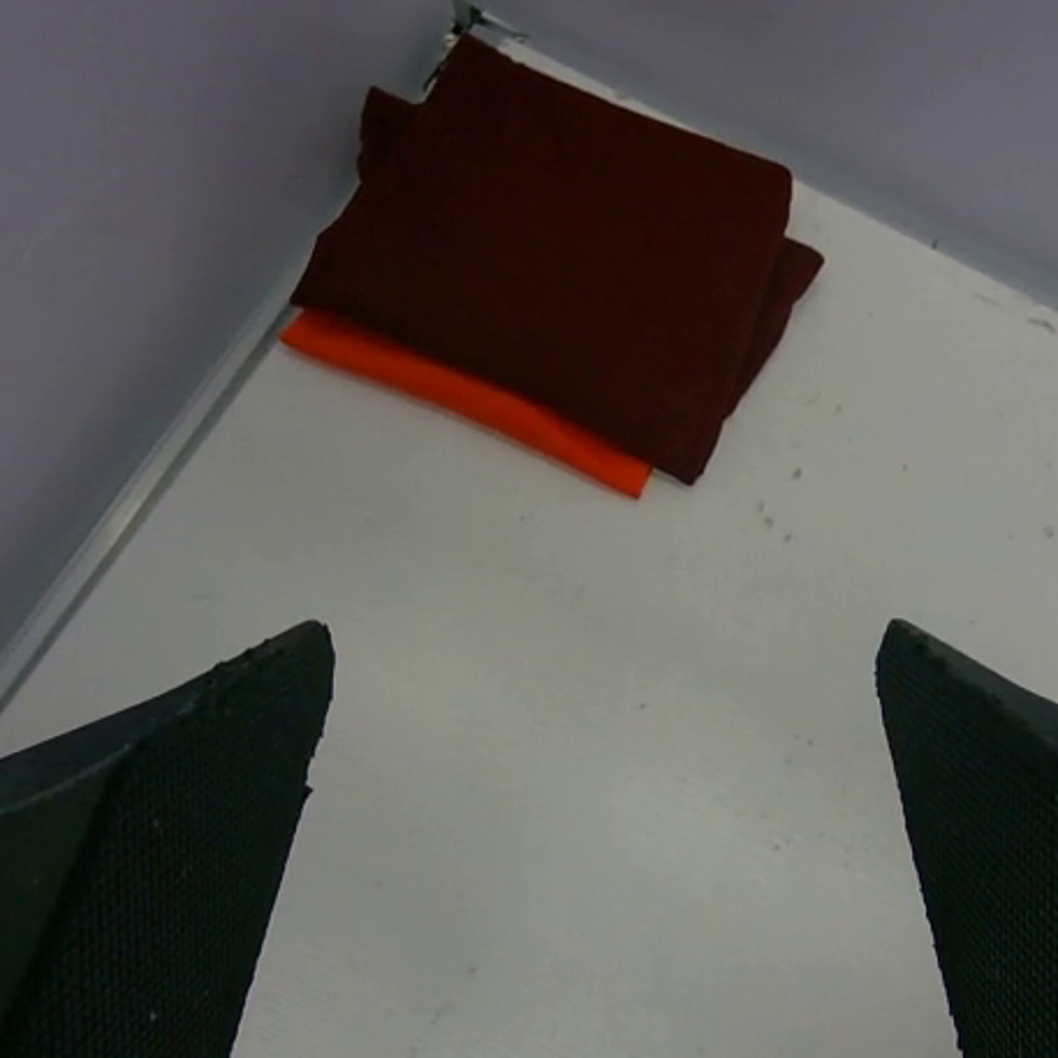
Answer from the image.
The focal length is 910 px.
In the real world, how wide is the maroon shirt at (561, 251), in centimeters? 27.7 cm
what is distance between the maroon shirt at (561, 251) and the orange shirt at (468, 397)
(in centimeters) 10.3 cm
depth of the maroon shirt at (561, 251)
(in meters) 0.527 m
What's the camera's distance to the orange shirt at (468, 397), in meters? 0.512 m
